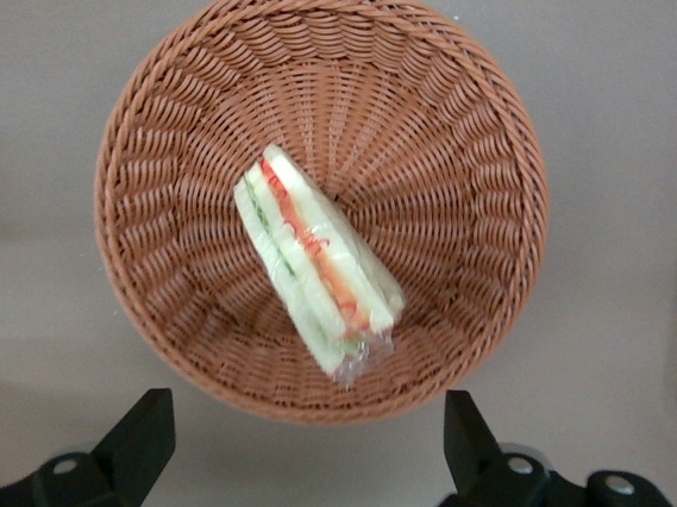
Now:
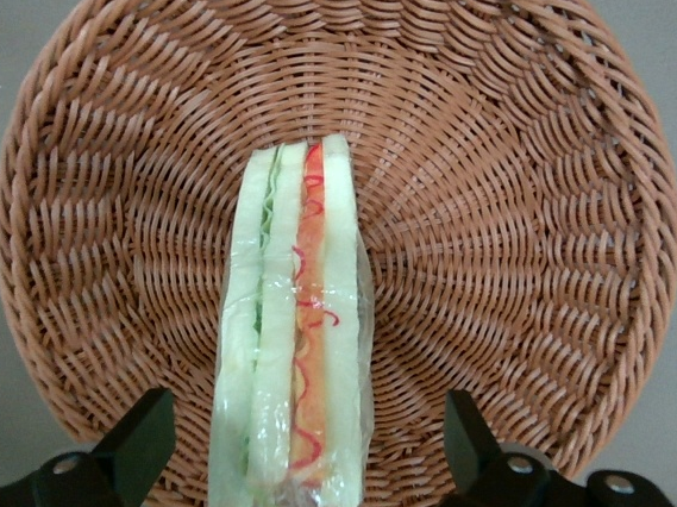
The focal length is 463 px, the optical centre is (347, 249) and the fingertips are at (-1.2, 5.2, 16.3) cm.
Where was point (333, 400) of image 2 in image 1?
[346, 278]
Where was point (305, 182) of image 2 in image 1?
[269, 184]
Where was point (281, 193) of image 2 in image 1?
[261, 198]
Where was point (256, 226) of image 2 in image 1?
[260, 225]
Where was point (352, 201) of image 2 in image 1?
[302, 177]
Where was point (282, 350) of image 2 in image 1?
[308, 272]
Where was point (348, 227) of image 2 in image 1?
[304, 191]
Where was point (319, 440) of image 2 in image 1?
[354, 302]
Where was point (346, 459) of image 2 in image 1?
[372, 301]
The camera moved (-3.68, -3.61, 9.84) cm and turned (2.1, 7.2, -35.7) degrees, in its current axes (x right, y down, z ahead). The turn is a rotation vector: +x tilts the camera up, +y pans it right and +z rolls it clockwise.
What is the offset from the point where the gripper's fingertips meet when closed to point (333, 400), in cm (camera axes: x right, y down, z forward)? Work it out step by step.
Match in image 1: (346, 278)
Lens distortion: small
Without the rotation = (346, 278) rotated by (-2.1, -7.2, 35.7) degrees = (269, 271)
Shift in y = 271 - 400 = -129 px
Pixels from centre = 271 - 249 = 22 px
Depth = (focal length * move down - pixels from centre * move ahead) / shift = (463 * (-3.61) - 22 * 9.84) / (-129) = (-1671.43 - 216.48) / (-129) = -1887.91 / (-129) = 14.6 cm
Right of the camera = (x - centre x) * depth / focal length = (333 - 347) * 14.6 / 463 = -0.4 cm
Down from the camera = (y - centre y) * depth / focal length = (400 - 249) * 14.6 / 463 = 4.8 cm
Offset = (right, down, depth) - fingertips = (-0.4, 4.8, 14.6) - (-1.2, 5.2, 16.3) = (0.8, -0.4, -1.7) cm
Would closing now pinch that exact spot? yes
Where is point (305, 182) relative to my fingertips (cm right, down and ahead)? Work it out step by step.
Match in image 1: (269, 184)
Lens distortion: small
Without the rotation = (269, 184) rotated by (-2.1, -7.2, 35.7) degrees = (261, 147)
Shift in x = 261 - 305 = -44 px
Pixels from centre = 261 - 347 = -86 px
Depth = (focal length * move right - pixels from centre * move ahead) / shift = (463 * (-3.68) - (-86) * 9.84) / (-44) = (-1703.84 - (-846.24)) / (-44) = -857.6 / (-44) = 19.5 cm
Right of the camera = (x - centre x) * depth / focal length = (305 - 347) * 19.5 / 463 = -1.8 cm
Down from the camera = (y - centre y) * depth / focal length = (182 - 249) * 19.5 / 463 = -2.8 cm
Offset = (right, down, depth) - fingertips = (-1.8, -2.8, 19.5) - (-1.2, 5.2, 16.3) = (-0.6, -8.0, 3.2) cm
Would closing now pinch that exact spot? no
